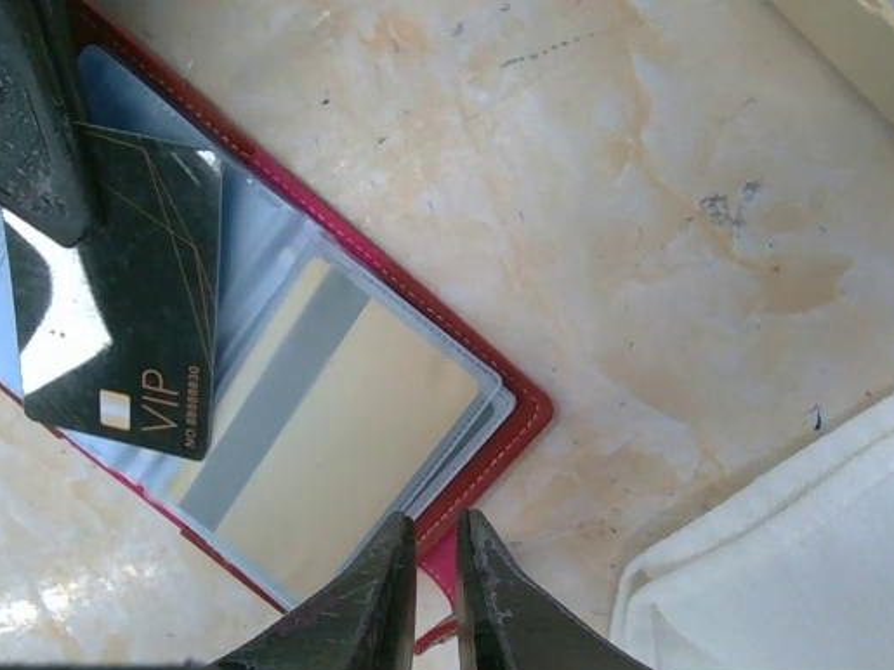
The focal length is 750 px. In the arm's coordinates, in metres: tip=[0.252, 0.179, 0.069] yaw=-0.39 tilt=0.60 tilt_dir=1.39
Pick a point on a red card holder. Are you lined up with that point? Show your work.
Red card holder: at (197, 111)
Spot straight below the gripper: (463, 451)
Gap right in the image ≈ -0.069 m
Gap up in the image ≈ 0.084 m
Image right, in the arm's axes = (cos(yaw), sin(yaw)) = (cos(-0.39), sin(-0.39)) = (0.925, -0.380)
Image up, in the arm's axes = (-sin(yaw), cos(yaw)) = (0.380, 0.925)
Move = gap right · image right + gap up · image up = -0.069 · (0.925, -0.380) + 0.084 · (0.380, 0.925) = (-0.032, 0.104) m
Goal = tip + move = (0.252, 0.179) + (-0.032, 0.104) = (0.220, 0.283) m
Distance to move = √((-0.032)² + 0.104²) = 0.109 m
Lined up (within 0.02 m)? 0.109 ≥ 0.02, so no
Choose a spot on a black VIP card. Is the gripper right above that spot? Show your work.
Black VIP card: at (115, 295)
Spot straight below the gripper: (463, 451)
Gap right in the image ≈ -0.090 m
Gap up in the image ≈ 0.039 m
Image right, in the arm's axes = (cos(yaw), sin(yaw)) = (cos(-0.39), sin(-0.39)) = (0.925, -0.380)
Image up, in the arm's axes = (-sin(yaw), cos(yaw)) = (0.380, 0.925)
Move = gap right · image right + gap up · image up = -0.090 · (0.925, -0.380) + 0.039 · (0.380, 0.925) = (-0.068, 0.070) m
Goal = tip + move = (0.252, 0.179) + (-0.068, 0.070) = (0.184, 0.249) m
Distance to move = √((-0.068)² + 0.070²) = 0.098 m
Lined up (within 0.02 m)? 0.098 ≥ 0.02, so no
